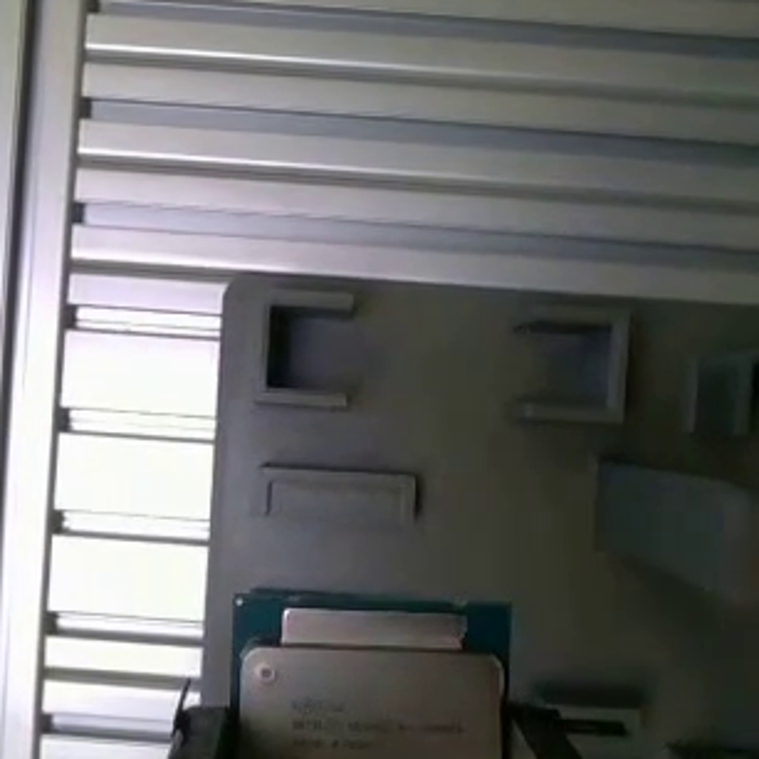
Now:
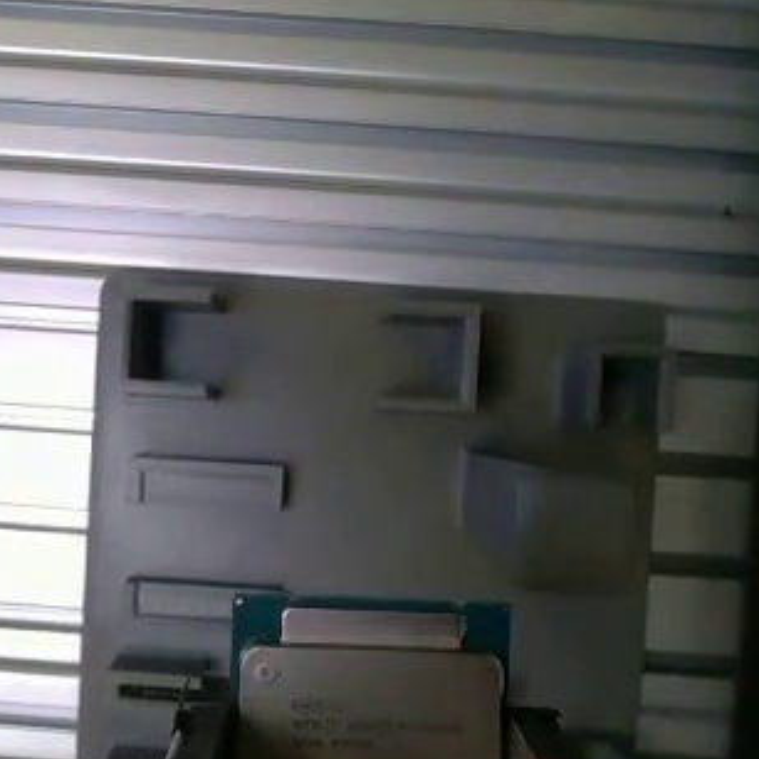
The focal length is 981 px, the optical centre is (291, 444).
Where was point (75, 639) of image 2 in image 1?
[195, 653]
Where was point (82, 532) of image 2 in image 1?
[203, 544]
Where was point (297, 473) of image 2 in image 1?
[428, 483]
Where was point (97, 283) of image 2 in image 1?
[220, 288]
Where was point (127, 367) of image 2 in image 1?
[265, 374]
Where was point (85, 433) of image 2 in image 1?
[206, 442]
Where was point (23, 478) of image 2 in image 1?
[142, 488]
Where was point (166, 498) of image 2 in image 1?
[294, 509]
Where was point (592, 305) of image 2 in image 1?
[726, 311]
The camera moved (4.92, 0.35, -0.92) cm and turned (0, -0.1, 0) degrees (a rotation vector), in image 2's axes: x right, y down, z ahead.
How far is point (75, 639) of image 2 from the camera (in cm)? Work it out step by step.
Match in image 1: (195, 653)
Lens distortion: small
Without the rotation = (195, 653) rotated by (0, 0.1, 0) degrees = (197, 653)
Disparity in x = 197 − 75 = 122 px
Pixels from centre = 197 − 291 = -94 px
Depth = (focal length × move right − pixels from centre × move ahead) ÷ disparity = (981 × 4.92 − (-94) × (-0.92)) ÷ 122 = (4826.52 − 86.48) ÷ 122 = 4740.04 ÷ 122 = 38.9 cm
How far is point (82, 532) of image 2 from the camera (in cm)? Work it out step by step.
Match in image 1: (203, 544)
Lens distortion: small
Without the rotation = (203, 544) rotated by (0, 0.1, 0) degrees = (205, 544)
Disparity in x = 205 − 82 = 123 px
Pixels from centre = 205 − 291 = -86 px
Depth = (focal length × move right − pixels from centre × move ahead) ÷ disparity = (981 × 4.92 − (-86) × (-0.92)) ÷ 123 = (4826.52 − 79.12) ÷ 123 = 4747.4 ÷ 123 = 38.6 cm
